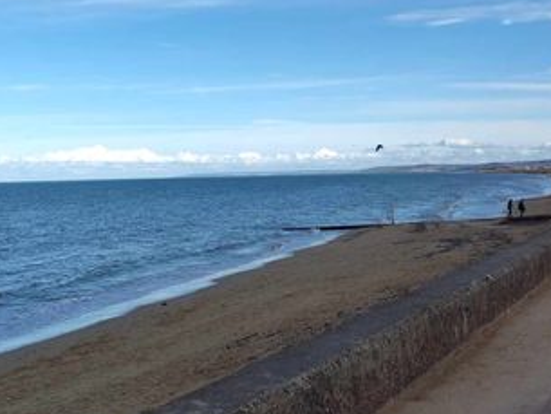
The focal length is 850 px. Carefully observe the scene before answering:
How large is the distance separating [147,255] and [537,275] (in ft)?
73.7

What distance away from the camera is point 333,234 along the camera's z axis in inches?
1477

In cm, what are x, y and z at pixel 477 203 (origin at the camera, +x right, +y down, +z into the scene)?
(1419, -27, 6024)

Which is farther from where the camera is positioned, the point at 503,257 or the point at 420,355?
the point at 503,257

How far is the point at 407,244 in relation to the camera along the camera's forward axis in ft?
85.7

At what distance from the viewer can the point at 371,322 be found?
5596 mm

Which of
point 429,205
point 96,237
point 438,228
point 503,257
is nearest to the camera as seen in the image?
point 503,257

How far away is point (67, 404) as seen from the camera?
29.6 feet

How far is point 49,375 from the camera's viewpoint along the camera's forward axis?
1099cm

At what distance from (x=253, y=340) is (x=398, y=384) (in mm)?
6399

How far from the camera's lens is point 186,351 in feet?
37.9

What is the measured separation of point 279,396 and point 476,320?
3.46 meters

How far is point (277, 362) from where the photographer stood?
14.9 ft

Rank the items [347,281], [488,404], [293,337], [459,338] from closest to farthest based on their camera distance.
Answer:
[488,404] < [459,338] < [293,337] < [347,281]

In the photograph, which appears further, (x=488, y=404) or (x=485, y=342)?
(x=485, y=342)

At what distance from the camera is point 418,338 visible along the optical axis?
5668 mm

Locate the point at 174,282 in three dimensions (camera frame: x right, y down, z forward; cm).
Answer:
(-267, 199, 2238)

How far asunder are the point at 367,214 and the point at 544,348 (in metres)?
49.1

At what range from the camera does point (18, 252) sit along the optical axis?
112ft

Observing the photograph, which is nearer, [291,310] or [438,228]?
[291,310]

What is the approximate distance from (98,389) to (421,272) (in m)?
9.33

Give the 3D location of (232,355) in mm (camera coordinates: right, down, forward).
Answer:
(-540, 1829, 10608)

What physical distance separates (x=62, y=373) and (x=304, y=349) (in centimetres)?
698
